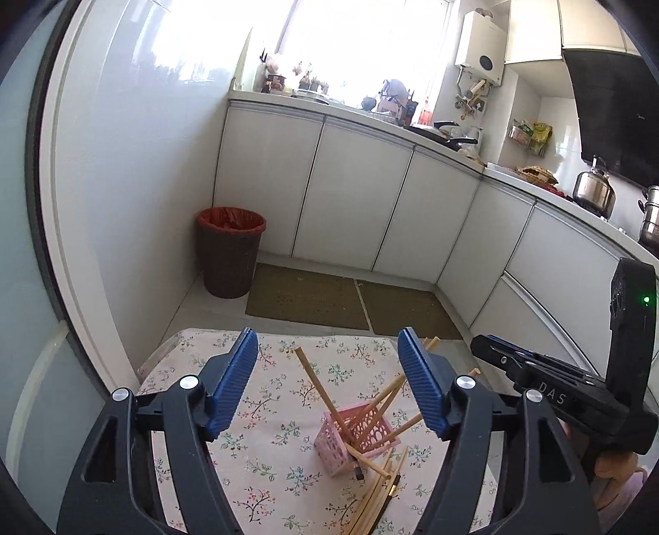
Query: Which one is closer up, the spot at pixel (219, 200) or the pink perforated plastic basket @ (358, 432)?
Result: The pink perforated plastic basket @ (358, 432)
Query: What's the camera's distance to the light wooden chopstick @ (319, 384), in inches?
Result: 10.6 in
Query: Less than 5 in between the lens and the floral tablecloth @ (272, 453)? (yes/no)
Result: No
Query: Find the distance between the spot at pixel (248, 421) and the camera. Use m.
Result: 0.330 m
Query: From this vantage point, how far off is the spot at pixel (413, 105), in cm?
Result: 132.8 cm
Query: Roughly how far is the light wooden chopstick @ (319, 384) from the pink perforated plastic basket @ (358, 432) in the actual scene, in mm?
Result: 114 mm
